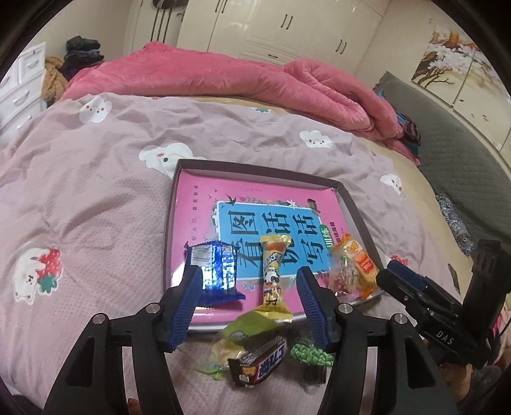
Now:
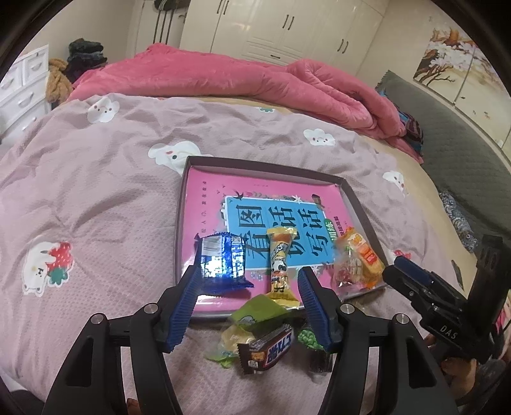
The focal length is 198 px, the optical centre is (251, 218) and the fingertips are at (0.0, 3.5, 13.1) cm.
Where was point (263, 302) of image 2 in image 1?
[254, 317]
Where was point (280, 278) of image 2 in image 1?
[273, 291]
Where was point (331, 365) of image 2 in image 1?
[324, 376]
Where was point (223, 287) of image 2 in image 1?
[214, 299]
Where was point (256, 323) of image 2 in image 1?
[247, 337]
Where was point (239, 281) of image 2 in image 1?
[229, 292]
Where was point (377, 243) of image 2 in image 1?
[374, 249]
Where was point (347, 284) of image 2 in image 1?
[342, 294]
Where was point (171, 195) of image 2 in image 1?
[161, 200]
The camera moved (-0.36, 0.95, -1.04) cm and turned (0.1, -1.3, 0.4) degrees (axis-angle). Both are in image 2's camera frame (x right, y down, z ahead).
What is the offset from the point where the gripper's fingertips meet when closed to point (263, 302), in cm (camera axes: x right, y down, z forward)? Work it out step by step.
Match in image 1: (254, 317)
Lens distortion: too large to triangulate
Depth by eye ≈ 14.8 cm
Right of the camera ≈ 0.9 cm
Down from the camera ≈ 6.7 cm
Offset = (right, down, depth) − fingertips = (0.9, 6.7, 14.8) − (0.0, 3.5, 13.1) = (0.9, 3.2, 1.7) cm
Between the fingers? no
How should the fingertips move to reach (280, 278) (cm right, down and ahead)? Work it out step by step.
Match in image 1: (273, 291)
Lens distortion: too large to triangulate
Depth by eye ≈ 19.0 cm
Right of the camera ≈ 2.9 cm
Down from the camera ≈ 6.0 cm
Offset = (right, down, depth) − fingertips = (2.9, 6.0, 19.0) − (0.0, 3.5, 13.1) = (2.9, 2.5, 5.9) cm
Between the fingers? no
